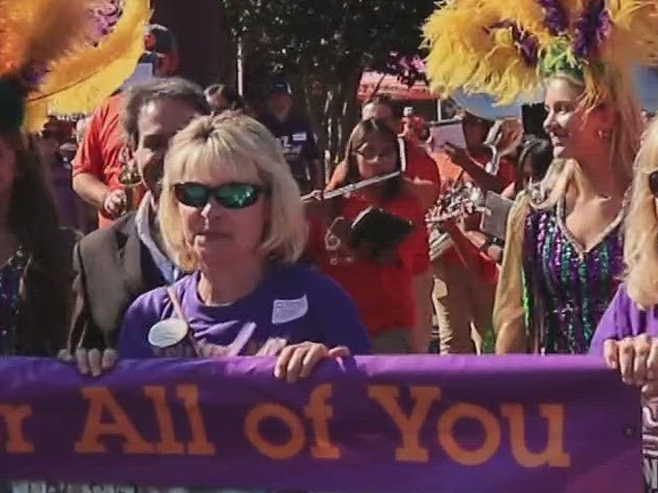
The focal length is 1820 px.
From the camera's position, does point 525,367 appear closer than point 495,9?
Yes

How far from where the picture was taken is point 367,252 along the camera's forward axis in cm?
762

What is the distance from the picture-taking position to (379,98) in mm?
8361

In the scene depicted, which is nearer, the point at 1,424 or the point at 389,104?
the point at 1,424

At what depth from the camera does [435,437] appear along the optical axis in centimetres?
310

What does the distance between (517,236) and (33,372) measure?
1.44 meters

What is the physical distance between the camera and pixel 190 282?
3598 millimetres

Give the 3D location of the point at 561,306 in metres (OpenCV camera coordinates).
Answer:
(0.54, 0.14, 4.19)

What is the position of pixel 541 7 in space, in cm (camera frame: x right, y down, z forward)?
(57, -64, 483)

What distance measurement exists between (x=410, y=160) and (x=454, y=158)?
4.03ft

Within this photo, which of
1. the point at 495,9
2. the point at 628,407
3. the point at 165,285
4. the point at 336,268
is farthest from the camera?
the point at 336,268

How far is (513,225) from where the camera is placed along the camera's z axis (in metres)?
4.44

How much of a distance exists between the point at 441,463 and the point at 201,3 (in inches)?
240

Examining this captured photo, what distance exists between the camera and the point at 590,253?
414 centimetres

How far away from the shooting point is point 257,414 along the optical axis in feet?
10.5

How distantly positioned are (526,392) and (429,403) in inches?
6.9

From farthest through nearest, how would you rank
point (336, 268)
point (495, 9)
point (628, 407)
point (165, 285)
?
point (336, 268) > point (495, 9) > point (165, 285) > point (628, 407)

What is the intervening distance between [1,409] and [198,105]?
6.06 feet

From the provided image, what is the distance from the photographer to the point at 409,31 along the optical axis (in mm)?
23152

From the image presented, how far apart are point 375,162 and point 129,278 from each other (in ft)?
12.8

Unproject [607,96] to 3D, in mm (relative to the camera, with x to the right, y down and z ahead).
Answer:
(690, -371, 4467)

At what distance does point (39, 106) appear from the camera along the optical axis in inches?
180

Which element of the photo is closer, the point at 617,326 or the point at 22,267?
the point at 617,326
